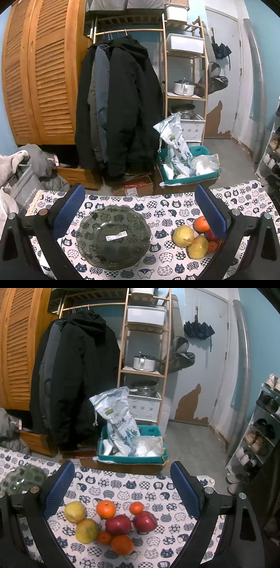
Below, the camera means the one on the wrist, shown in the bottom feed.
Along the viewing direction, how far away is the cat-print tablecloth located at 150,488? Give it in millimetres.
461 mm
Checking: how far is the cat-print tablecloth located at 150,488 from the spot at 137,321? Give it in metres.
0.830 m
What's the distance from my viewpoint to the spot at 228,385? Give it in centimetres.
142.6 cm
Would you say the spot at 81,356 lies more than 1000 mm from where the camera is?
no
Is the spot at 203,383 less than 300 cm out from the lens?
yes
